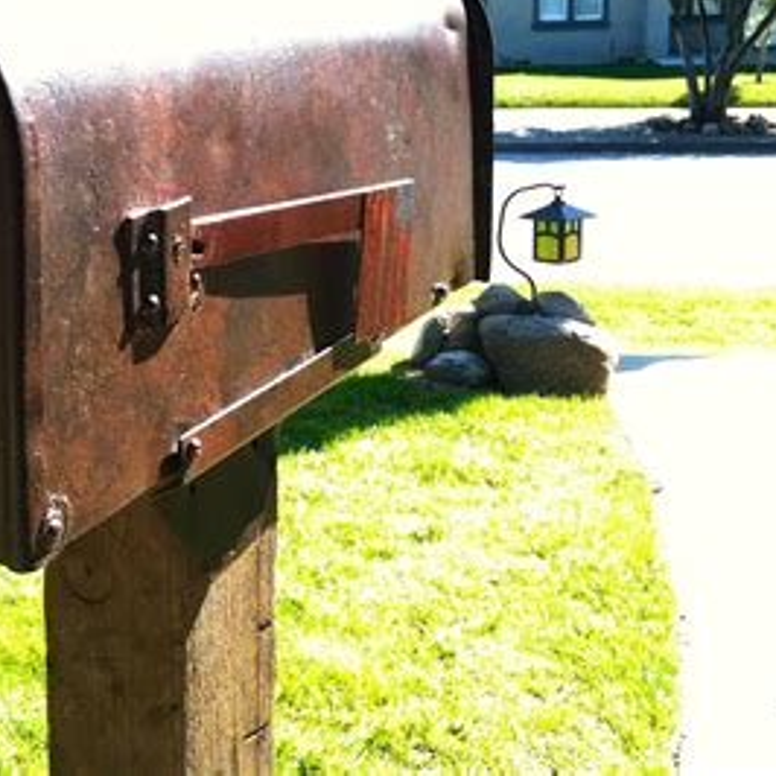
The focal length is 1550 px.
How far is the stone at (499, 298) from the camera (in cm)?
655.1
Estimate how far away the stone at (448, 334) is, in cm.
639.1
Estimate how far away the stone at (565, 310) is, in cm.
643.9
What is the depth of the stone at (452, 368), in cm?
616.8
